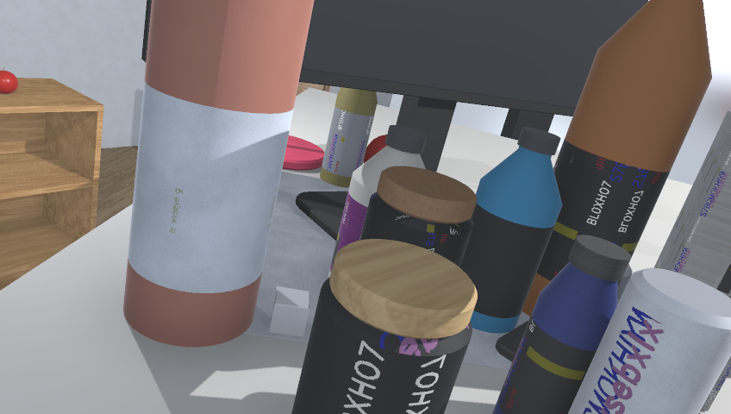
From where the picture was taken, the block near (x=290, y=311) is about 0.38 m away.
Comparing pixel (x=593, y=349) with the bottle near (x=512, y=230), the object at greater depth is the bottle near (x=512, y=230).
Straight-line distance, the block near (x=290, y=311) to pixel (x=608, y=319): 0.20 m.
The range from the camera to pixel (x=209, y=72) is 0.29 m.
The camera depth at pixel (x=608, y=319) is 0.30 m.
